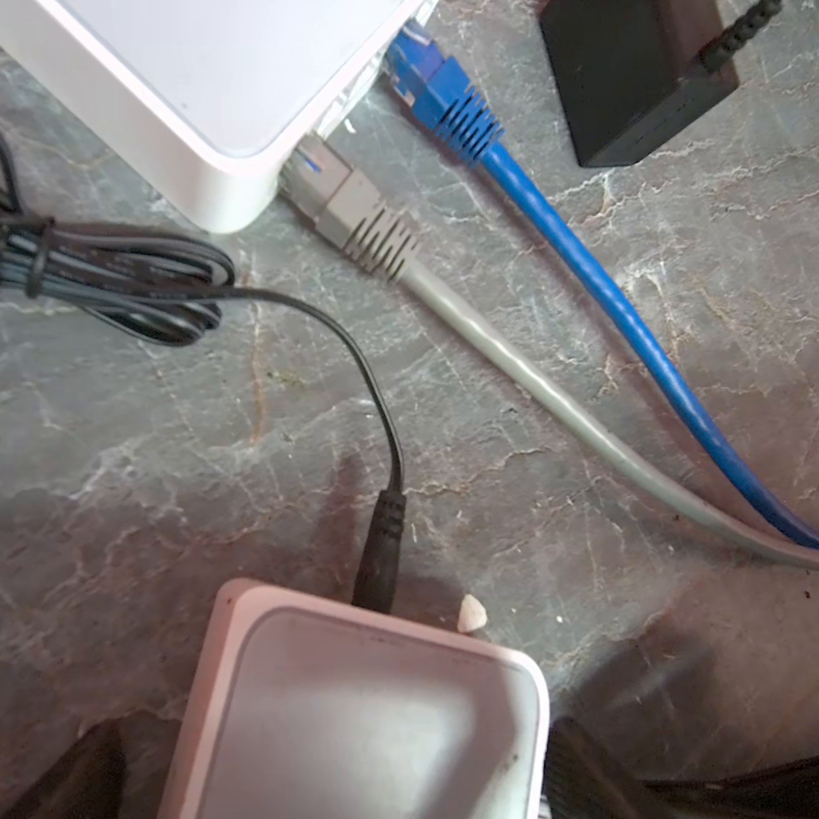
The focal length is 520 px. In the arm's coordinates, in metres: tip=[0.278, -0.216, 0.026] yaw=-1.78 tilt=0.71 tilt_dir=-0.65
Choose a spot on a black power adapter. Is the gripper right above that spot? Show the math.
Black power adapter: at (638, 52)
Spot straight below the gripper: (328, 754)
Error right in the picture ≈ 0.085 m
Error up in the picture ≈ 0.156 m
Picture right, in the arm's axes = (cos(yaw), sin(yaw)) = (cos(-1.78), sin(-1.78)) = (-0.208, -0.978)
Picture up, in the arm's axes = (-sin(yaw), cos(yaw)) = (0.978, -0.208)
Move = error right × picture right + error up × picture up = 0.085 × (-0.208, -0.978) + 0.156 × (0.978, -0.208) = (0.135, -0.116) m
Goal = tip + move = (0.278, -0.216) + (0.135, -0.116) = (0.413, -0.332) m
Distance to move = √(0.135² + (-0.116)²) = 0.178 m
Lined up (within 0.02 m)? 0.178 ≥ 0.02, so no
